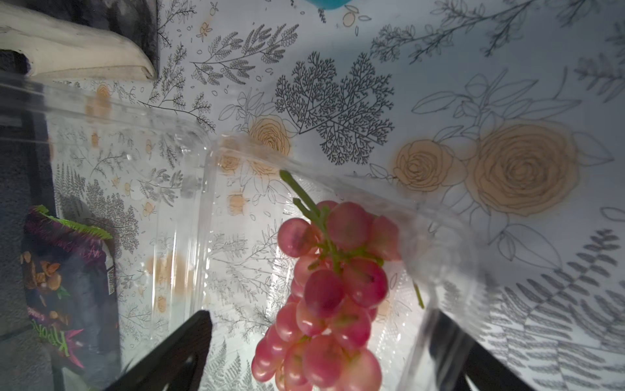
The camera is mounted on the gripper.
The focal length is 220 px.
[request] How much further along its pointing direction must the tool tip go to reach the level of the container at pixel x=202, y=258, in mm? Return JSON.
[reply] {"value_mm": 101}
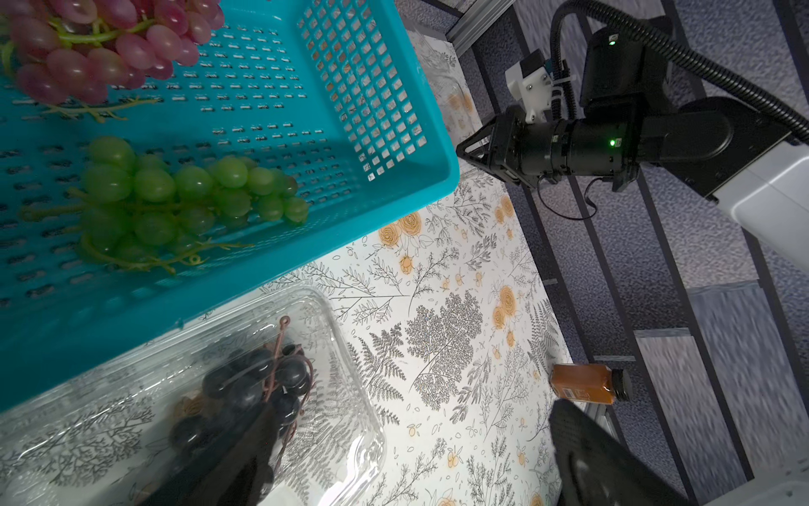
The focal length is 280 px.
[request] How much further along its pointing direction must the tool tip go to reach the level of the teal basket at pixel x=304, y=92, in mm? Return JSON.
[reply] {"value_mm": 267}
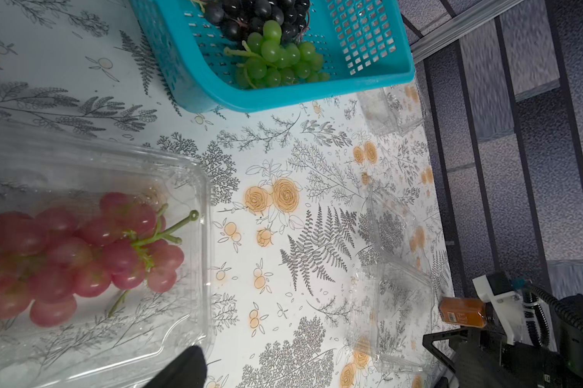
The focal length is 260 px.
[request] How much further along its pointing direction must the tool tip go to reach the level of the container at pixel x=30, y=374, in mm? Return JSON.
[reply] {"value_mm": 34}
